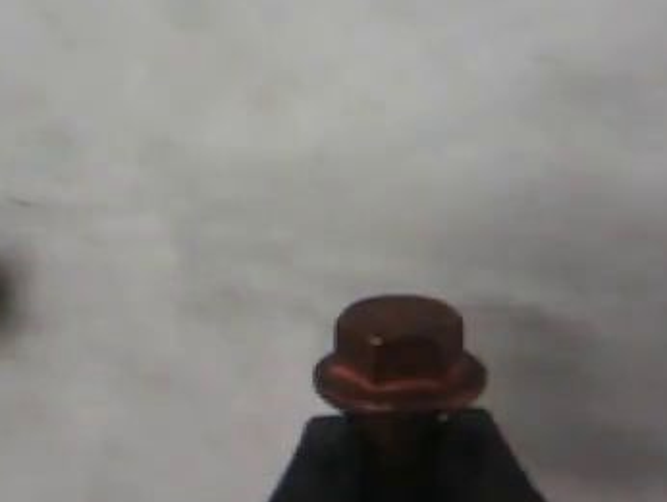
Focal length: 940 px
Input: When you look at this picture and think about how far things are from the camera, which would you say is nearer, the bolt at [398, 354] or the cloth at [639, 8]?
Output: The bolt.
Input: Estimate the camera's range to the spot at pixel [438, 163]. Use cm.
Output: 15.4 centimetres.
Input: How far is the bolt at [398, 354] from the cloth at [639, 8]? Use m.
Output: 0.077 metres.
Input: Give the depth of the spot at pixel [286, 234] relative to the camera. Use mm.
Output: 159 millimetres.
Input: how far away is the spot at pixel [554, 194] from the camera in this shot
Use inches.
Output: 6.0 inches.
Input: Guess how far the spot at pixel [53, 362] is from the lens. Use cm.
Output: 16.8 centimetres.
